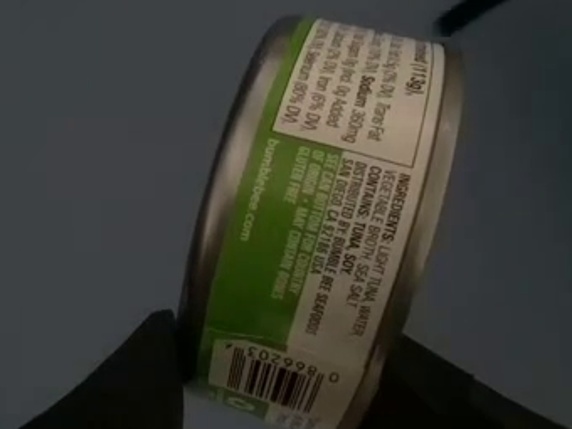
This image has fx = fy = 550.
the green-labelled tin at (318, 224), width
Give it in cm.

~3.4 centimetres

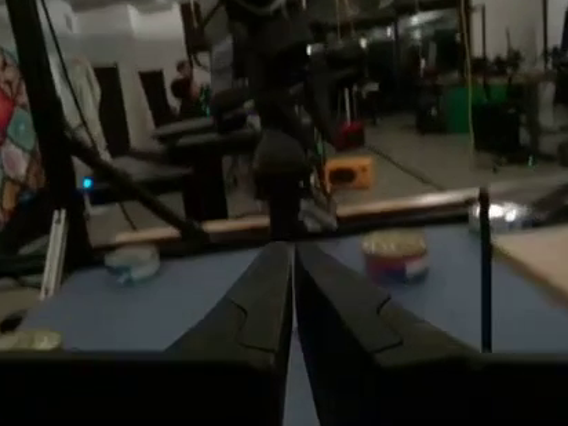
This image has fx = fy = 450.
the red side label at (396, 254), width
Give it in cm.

~7.8 centimetres

